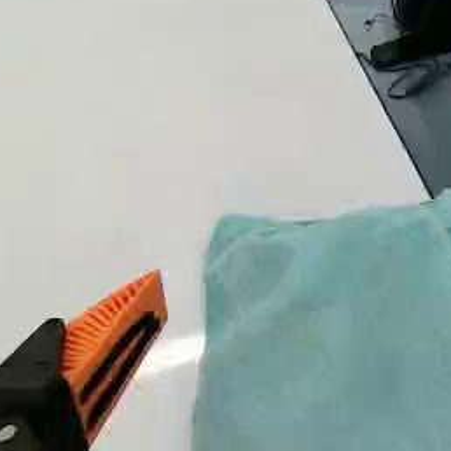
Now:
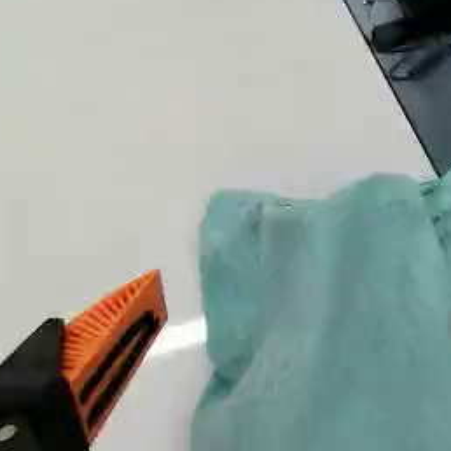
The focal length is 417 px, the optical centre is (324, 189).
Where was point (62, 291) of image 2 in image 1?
[77, 306]
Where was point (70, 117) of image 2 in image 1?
[85, 142]
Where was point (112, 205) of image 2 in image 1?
[125, 225]
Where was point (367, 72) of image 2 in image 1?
[365, 99]
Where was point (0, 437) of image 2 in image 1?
on the gripper
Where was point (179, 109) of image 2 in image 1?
[187, 134]
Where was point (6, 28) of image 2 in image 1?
[24, 57]
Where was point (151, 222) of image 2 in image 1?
[161, 241]
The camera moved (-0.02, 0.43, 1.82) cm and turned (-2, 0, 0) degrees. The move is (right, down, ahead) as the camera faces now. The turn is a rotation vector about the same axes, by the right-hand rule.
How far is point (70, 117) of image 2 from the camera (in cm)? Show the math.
Same point in image 1: (85, 142)
Lens distortion: small
Without the rotation = (85, 142) rotated by (2, 0, 0) degrees = (84, 127)
Disparity in x = 84 - 70 = 14 px
Pixels from centre = 84 - 324 = -240 px
Depth = (focal length * move right - pixels from centre * move ahead) / disparity = (417 * (-0.02) - (-240) * 1.82) / 14 = (-8.34 - (-436.8)) / 14 = 428.46 / 14 = 30.6 cm
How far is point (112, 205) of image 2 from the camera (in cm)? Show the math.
Same point in image 1: (125, 225)
Lens distortion: small
Without the rotation = (125, 225) rotated by (2, 0, 0) degrees = (125, 210)
Disparity in x = 125 - 112 = 13 px
Pixels from centre = 125 - 324 = -199 px
Depth = (focal length * move right - pixels from centre * move ahead) / disparity = (417 * (-0.02) - (-199) * 1.82) / 13 = (-8.34 - (-362.18)) / 13 = 353.84 / 13 = 27.2 cm
